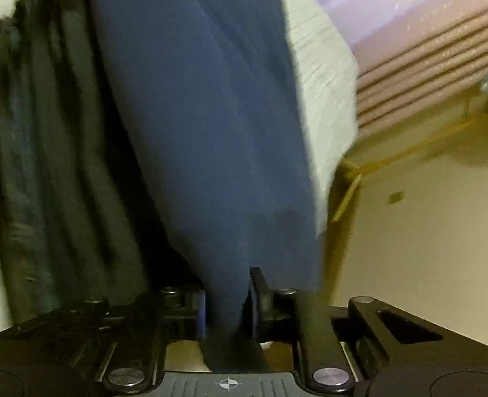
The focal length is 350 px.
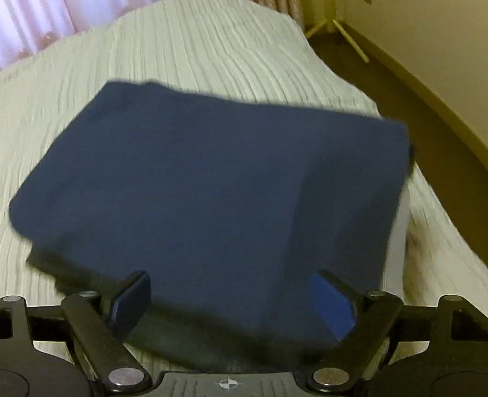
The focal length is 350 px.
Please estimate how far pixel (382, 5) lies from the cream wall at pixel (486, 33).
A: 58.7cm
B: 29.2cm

A

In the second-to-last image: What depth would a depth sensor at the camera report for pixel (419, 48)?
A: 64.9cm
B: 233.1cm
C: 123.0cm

C

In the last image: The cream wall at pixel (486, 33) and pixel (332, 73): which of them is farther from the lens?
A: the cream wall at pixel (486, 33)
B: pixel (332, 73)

A

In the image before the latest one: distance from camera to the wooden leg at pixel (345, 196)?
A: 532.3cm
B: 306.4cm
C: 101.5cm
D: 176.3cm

D

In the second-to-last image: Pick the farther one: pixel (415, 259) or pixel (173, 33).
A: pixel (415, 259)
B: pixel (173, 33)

A

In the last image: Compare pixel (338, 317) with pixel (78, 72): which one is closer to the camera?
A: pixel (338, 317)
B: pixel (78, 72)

A

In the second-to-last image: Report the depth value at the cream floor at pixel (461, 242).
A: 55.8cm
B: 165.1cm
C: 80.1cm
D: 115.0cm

D

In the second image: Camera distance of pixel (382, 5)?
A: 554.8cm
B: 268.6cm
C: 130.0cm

C

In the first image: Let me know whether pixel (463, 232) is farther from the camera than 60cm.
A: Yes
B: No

A

